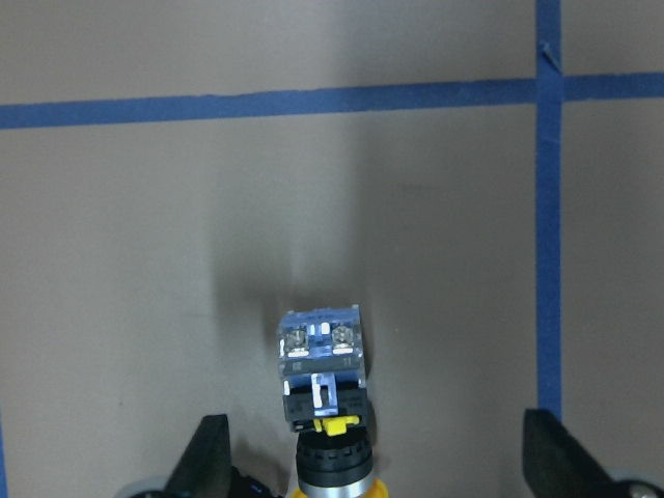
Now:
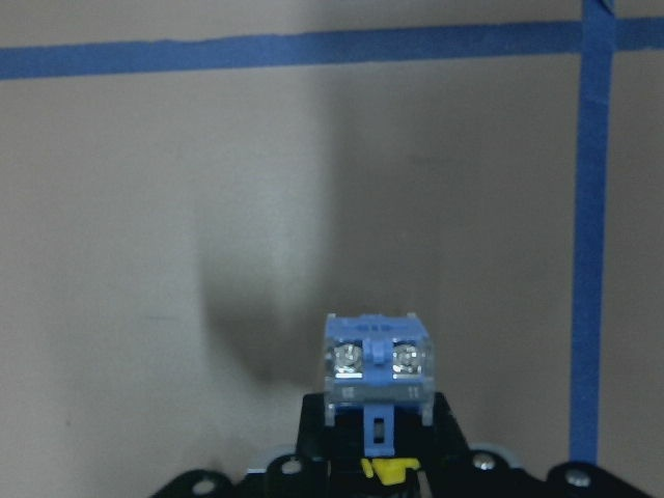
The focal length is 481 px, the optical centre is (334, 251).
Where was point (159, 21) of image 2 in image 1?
[204, 80]
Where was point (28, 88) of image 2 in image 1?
[100, 132]
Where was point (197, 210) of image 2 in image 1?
[231, 227]
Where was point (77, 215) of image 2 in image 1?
[135, 231]
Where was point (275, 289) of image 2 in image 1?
[292, 292]
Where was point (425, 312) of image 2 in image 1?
[415, 311]
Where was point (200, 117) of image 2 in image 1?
[235, 154]
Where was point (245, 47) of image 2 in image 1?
[271, 100]
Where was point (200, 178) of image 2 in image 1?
[234, 202]
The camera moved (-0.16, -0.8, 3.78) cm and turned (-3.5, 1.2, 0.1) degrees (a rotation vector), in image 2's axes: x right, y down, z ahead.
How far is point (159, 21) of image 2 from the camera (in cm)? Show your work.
Same point in image 1: (204, 80)
Lens distortion: small
Corrected for the turn = (204, 80) rotated by (3.5, -1.2, -0.1) degrees = (189, 45)
Parallax in x = 189 - 159 = 30 px
Pixels from centre = 189 - 334 = -145 px
Depth = (focal length * move right - pixels from centre * move ahead) / parallax = (481 * (-0.16) - (-145) * 3.78) / 30 = (-76.96 - (-548.1)) / 30 = 471.14 / 30 = 15.7 cm
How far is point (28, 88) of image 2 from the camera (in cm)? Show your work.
Same point in image 1: (100, 132)
Lens distortion: small
Corrected for the turn = (100, 132) rotated by (3.5, -1.2, -0.1) degrees = (83, 99)
Parallax in x = 83 - 28 = 55 px
Pixels from centre = 83 - 334 = -251 px
Depth = (focal length * move right - pixels from centre * move ahead) / parallax = (481 * (-0.16) - (-251) * 3.78) / 55 = (-76.96 - (-948.78)) / 55 = 871.82 / 55 = 15.9 cm
